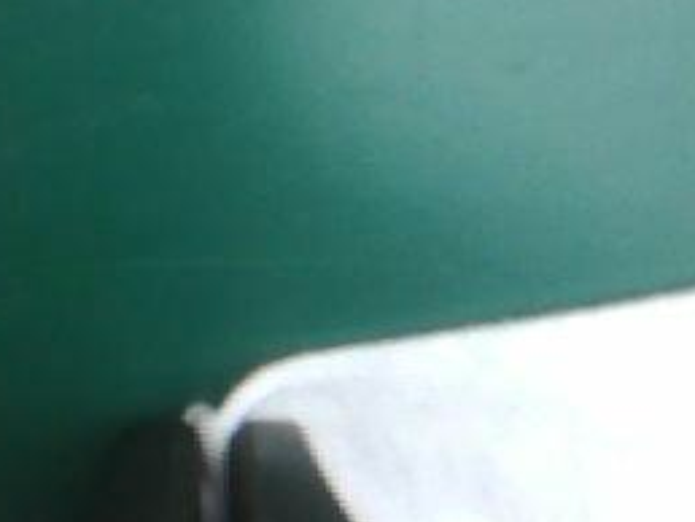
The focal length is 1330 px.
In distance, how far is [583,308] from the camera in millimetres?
119

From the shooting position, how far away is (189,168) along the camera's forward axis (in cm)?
10.9

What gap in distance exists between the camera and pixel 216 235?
0.112m

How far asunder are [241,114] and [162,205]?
1.0cm

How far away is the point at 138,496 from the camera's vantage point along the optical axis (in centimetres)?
10.0

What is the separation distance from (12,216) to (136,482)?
0.080ft

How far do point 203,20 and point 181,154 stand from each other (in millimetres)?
11

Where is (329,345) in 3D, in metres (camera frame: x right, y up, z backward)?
(-0.002, -0.007, -0.117)

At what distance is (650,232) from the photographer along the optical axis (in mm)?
117

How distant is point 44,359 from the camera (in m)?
0.113

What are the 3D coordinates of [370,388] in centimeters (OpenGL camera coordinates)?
(0.2, -1.1, -11.8)

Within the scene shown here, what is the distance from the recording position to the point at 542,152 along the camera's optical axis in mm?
113

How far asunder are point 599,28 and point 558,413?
1.35 inches

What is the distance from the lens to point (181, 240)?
0.111m

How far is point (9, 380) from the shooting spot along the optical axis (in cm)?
11.3

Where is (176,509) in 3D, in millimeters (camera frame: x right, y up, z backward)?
(-13, -18, -99)

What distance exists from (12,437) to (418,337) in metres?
0.036

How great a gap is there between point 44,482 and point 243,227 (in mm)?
29
